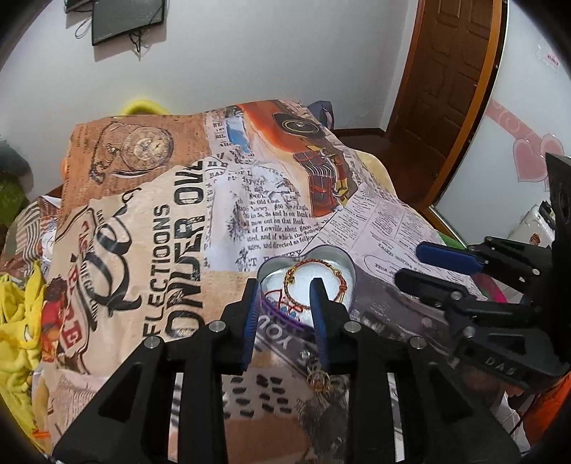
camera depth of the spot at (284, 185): 31.6 centimeters.
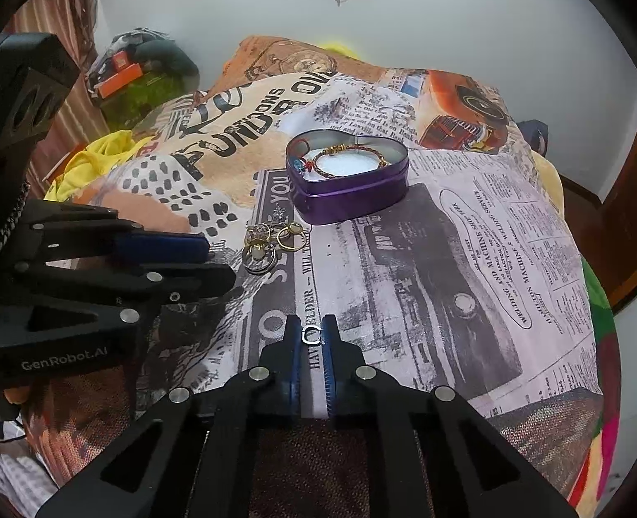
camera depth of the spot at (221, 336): 11.8 centimeters.
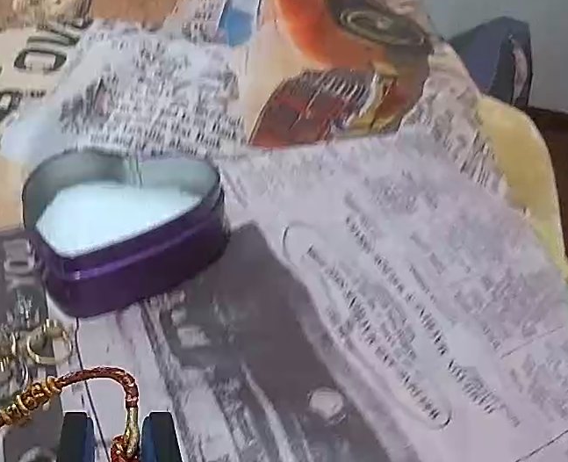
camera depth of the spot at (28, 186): 25.4 centimeters.
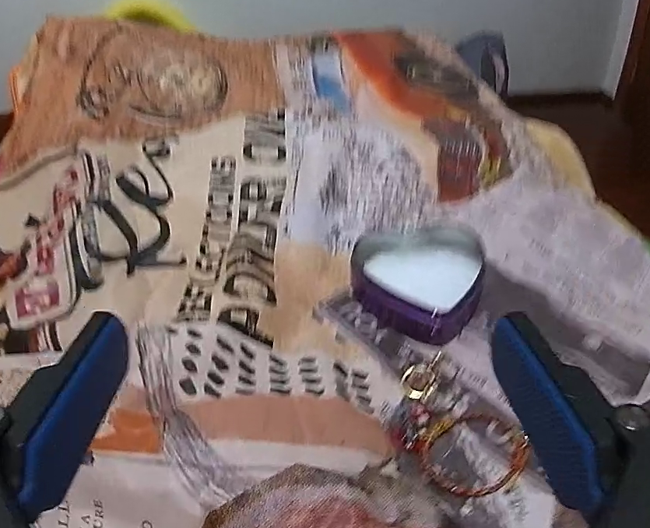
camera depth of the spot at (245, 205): 41.1 centimeters.
